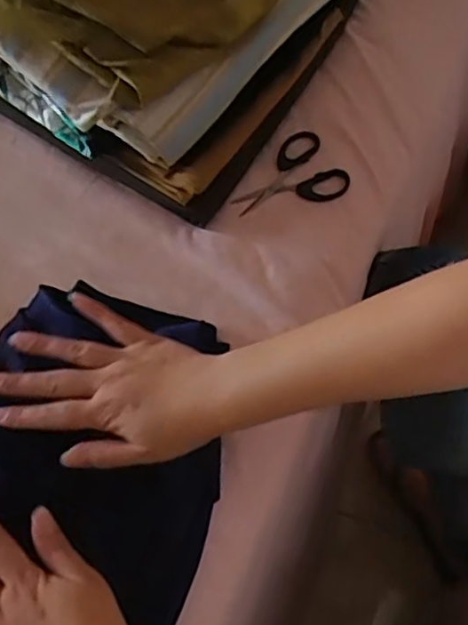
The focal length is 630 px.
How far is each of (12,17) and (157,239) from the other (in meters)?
0.19

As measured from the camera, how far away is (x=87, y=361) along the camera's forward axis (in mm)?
445

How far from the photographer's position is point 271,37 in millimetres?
567

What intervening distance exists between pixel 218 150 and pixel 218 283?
123 mm

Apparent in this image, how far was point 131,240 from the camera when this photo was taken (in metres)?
0.55

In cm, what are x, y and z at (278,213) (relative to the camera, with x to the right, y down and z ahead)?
(4.1, -8.7, 55.8)

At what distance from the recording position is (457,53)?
84.1 cm

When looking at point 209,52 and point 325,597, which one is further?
point 325,597

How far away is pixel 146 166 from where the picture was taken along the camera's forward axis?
545mm

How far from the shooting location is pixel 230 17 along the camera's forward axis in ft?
1.72

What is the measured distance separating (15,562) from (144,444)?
10.2cm

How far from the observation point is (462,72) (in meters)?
0.88

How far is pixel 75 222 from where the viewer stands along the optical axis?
553 mm

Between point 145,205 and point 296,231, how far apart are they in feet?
0.44

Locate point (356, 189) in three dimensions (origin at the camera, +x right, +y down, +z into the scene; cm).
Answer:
(11.7, -11.6, 58.9)

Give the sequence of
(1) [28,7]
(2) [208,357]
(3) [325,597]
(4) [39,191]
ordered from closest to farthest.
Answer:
1. (2) [208,357]
2. (1) [28,7]
3. (4) [39,191]
4. (3) [325,597]

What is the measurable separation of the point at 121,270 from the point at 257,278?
113mm

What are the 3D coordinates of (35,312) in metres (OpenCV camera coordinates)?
(-0.148, 0.000, 0.493)

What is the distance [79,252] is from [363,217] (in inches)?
10.19

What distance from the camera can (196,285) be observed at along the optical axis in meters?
0.53

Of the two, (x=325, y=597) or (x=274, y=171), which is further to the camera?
(x=325, y=597)

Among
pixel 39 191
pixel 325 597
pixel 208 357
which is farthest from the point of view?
pixel 325 597

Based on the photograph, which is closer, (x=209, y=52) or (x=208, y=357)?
(x=208, y=357)
